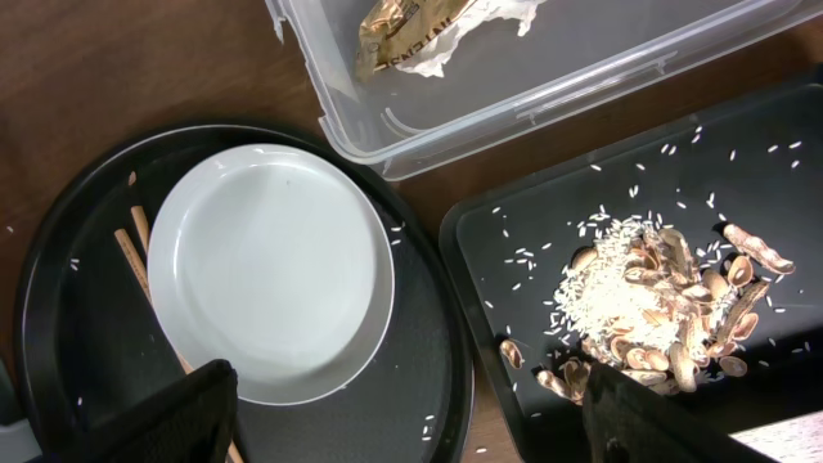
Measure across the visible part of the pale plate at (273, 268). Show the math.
True span ≈ 18.4 cm
Opposite edges: (164, 202), (379, 342)
Span in the image = sqrt((379 - 164)^2 + (342 - 202)^2) = 257 px
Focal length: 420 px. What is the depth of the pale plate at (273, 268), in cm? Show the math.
Depth = focal length * true span / span in the image = 420 * 18.4 / 257 = 30.1 cm
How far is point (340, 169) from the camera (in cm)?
29.2
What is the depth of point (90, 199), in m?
0.324
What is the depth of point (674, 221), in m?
0.272
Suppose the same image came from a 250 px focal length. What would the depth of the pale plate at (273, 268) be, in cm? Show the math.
Depth = focal length * true span / span in the image = 250 * 18.4 / 257 = 17.9 cm
